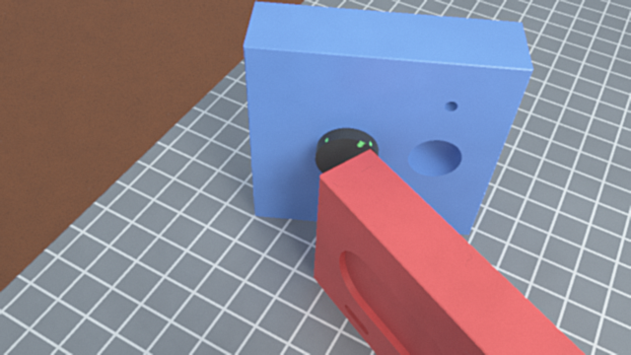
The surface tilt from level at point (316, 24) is 0 deg.
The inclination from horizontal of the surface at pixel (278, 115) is 90 deg.
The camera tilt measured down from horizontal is 49 deg.
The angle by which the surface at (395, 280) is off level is 90 deg.
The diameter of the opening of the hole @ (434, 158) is 2.5 centimetres.
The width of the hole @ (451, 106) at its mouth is 0.6 centimetres.
